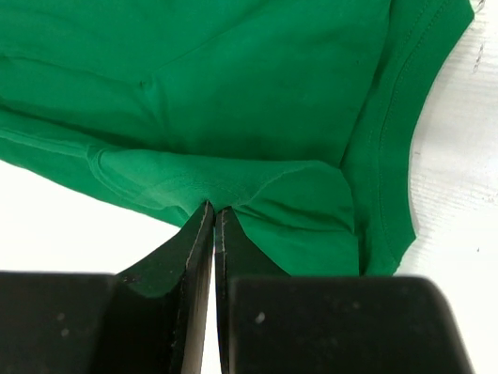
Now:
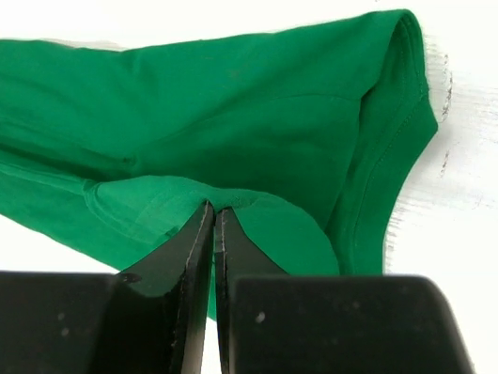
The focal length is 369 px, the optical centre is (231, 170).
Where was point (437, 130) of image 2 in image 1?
[472, 20]
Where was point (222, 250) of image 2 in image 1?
on the gripper
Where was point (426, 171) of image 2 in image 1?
[458, 67]
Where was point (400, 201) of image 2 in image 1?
[429, 103]
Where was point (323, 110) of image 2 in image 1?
[351, 6]
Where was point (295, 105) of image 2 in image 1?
[321, 4]
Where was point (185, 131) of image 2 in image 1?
[204, 45]
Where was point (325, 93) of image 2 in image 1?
out of view
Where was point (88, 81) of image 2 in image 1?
[102, 2]
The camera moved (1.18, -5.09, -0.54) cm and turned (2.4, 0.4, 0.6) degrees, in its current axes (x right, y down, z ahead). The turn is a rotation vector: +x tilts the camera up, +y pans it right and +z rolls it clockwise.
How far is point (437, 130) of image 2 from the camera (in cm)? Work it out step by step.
Match in image 1: (472, 20)
Lens distortion: small
Without the rotation = (472, 20) rotated by (-2.4, -0.4, -0.6) degrees = (463, 36)
Shift in y = 36 - 130 = -94 px
Pixels from centre = 36 - 170 = -134 px
Depth = (focal length * move down - pixels from centre * move ahead) / shift = (369 * (-5.09) - (-134) * (-0.54)) / (-94) = (-1878.21 - 72.36) / (-94) = -1950.57 / (-94) = 20.8 cm
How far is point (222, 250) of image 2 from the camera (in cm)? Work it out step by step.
Match in image 1: it moves with the camera, so can't triangulate
Depth by eye: about 9.6 cm
